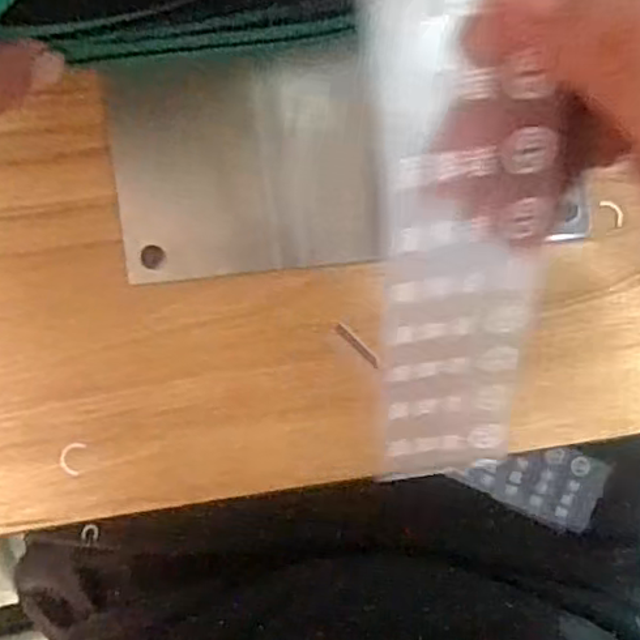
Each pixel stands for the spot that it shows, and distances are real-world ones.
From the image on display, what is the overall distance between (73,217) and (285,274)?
65mm

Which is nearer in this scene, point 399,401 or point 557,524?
point 399,401

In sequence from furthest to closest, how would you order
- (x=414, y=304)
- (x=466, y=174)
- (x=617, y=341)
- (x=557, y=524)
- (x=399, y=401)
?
(x=557, y=524)
(x=617, y=341)
(x=399, y=401)
(x=414, y=304)
(x=466, y=174)

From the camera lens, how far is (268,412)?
242 mm

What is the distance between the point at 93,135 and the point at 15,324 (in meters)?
0.061

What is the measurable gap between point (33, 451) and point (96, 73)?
114 mm

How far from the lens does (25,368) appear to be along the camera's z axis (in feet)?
0.775

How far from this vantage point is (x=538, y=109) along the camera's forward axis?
0.169 metres

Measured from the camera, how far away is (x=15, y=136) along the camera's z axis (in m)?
0.236

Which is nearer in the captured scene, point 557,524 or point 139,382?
point 139,382

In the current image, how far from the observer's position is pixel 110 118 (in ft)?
0.784

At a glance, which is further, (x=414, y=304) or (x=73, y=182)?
(x=73, y=182)

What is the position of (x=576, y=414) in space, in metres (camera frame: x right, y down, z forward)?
(0.084, 0.031, 0.248)

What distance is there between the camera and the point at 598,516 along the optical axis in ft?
1.406

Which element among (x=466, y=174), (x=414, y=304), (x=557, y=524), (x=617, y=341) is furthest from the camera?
(x=557, y=524)

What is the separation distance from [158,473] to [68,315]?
0.180 ft

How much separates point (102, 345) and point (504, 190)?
0.424ft

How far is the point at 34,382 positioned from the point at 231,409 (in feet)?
0.193

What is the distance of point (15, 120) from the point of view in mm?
235

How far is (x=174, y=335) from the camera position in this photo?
0.240m

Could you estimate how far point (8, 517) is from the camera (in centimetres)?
23.5

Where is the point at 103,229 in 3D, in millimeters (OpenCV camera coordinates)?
(-65, -27, 240)

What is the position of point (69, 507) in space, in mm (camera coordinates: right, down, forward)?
(-76, 57, 237)
